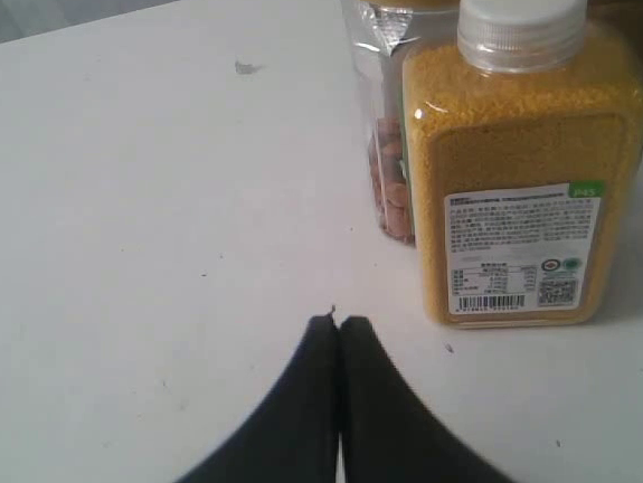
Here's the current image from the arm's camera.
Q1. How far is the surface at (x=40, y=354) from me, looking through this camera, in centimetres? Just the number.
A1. 30.7

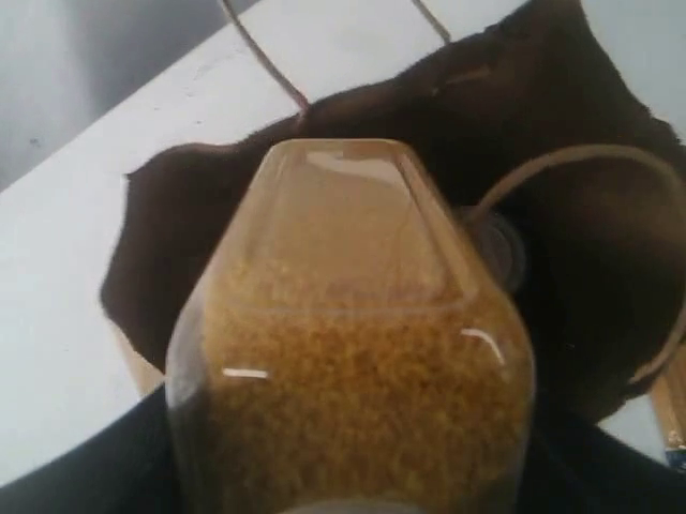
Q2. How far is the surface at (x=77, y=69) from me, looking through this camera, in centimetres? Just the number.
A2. 57.1

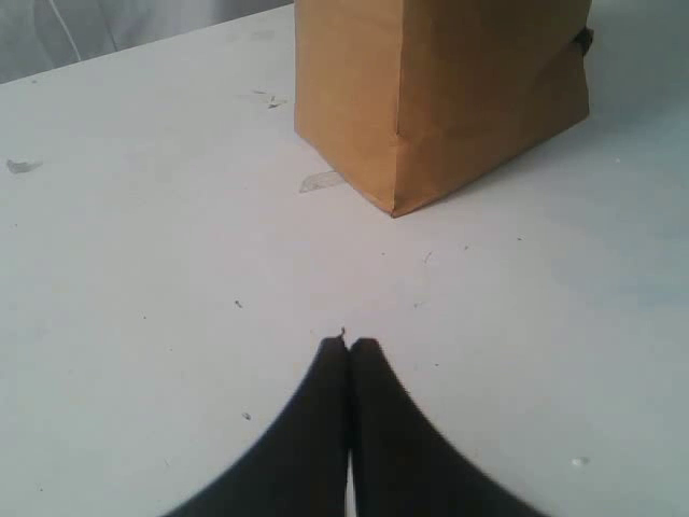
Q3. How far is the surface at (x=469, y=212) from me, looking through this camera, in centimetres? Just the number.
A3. 37.2

